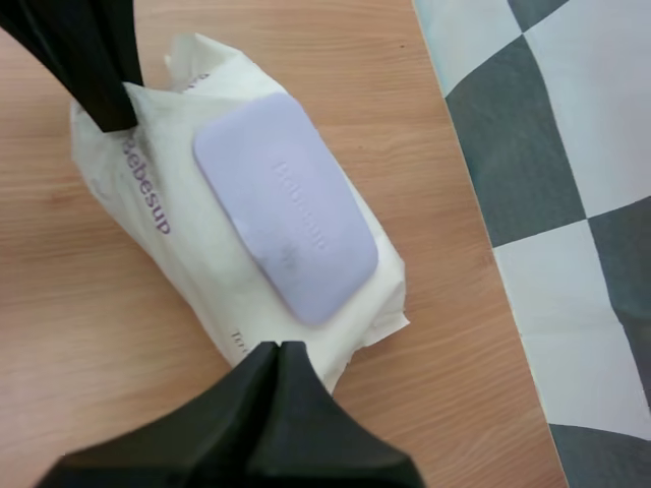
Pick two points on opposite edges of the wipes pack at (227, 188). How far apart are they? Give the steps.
Real size ≈ 16.9 cm
Opposite edges: (147, 89), (357, 348)
Size in the image = √((357 − 147)² + (348 − 89)²) = 333 px
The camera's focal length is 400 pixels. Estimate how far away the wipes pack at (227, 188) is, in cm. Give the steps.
Distance = focal length × real size / size in the image = 400 × 16.9 / 333 = 20.3 cm
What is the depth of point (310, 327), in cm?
20.7
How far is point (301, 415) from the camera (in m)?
0.071
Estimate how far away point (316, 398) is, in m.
0.080
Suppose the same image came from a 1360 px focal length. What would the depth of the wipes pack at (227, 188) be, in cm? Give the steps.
Distance = focal length × real size / size in the image = 1360 × 16.9 / 333 = 69.0 cm
